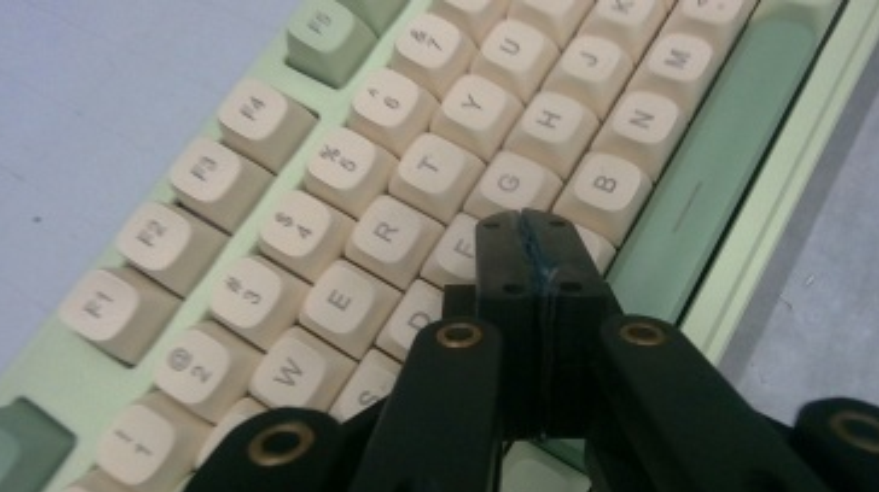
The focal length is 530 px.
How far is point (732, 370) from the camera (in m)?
0.129
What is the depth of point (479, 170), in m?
0.126
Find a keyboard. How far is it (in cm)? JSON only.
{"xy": [344, 155], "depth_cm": 12.3}
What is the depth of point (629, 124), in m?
0.121
